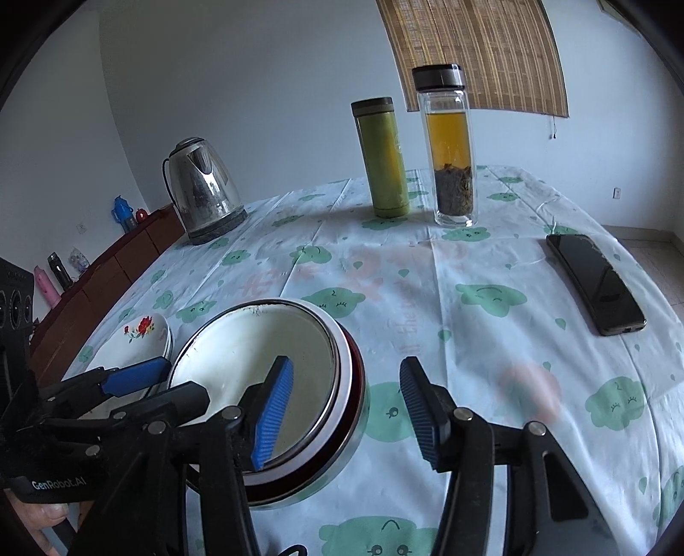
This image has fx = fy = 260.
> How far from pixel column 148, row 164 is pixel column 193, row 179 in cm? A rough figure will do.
about 224 centimetres
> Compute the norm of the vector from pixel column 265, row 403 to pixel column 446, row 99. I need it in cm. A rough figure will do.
about 34 centimetres
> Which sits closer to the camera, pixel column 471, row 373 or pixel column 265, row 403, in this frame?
pixel column 265, row 403
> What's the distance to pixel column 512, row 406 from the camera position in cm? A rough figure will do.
about 14 centimetres
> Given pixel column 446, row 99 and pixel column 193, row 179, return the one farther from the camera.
pixel column 193, row 179
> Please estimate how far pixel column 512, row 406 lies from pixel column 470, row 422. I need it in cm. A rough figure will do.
about 10 centimetres
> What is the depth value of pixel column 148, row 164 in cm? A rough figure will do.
about 176 centimetres
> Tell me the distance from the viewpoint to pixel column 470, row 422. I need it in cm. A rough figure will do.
about 7 centimetres
